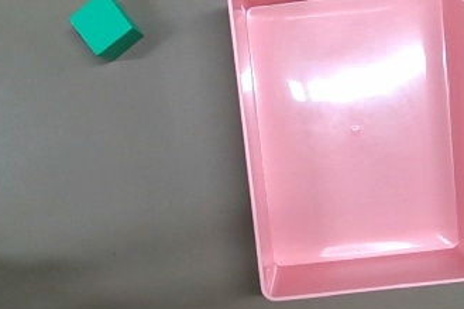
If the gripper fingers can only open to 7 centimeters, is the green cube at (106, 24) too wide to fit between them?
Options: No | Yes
No

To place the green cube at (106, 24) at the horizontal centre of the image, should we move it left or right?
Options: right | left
right

